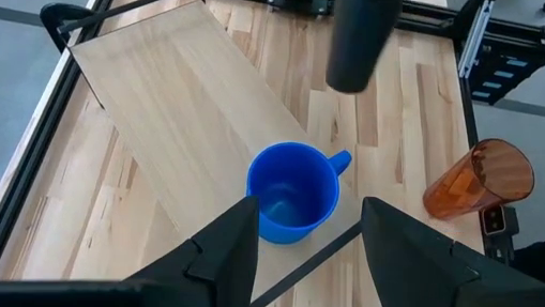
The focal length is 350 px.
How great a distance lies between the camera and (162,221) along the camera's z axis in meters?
0.52

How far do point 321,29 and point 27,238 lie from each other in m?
0.63

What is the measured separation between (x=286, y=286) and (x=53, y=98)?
0.49m

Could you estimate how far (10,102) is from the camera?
158.8 centimetres

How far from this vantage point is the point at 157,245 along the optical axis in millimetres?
504

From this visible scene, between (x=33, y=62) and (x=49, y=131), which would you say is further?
(x=33, y=62)

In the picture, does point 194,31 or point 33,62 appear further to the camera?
point 33,62

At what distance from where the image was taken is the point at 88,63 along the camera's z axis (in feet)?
1.50

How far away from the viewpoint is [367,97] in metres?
0.66

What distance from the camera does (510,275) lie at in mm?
60

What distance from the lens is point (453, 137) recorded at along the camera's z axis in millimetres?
650

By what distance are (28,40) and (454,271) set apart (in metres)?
2.16

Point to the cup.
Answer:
(362,22)

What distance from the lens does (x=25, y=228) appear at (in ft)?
1.62

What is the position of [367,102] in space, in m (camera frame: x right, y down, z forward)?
(0.183, -0.099, 0.659)

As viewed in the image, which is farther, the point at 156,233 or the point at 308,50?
the point at 308,50

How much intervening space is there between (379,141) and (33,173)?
1.844ft

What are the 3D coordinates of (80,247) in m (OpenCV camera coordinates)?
(-0.268, 0.132, 0.492)
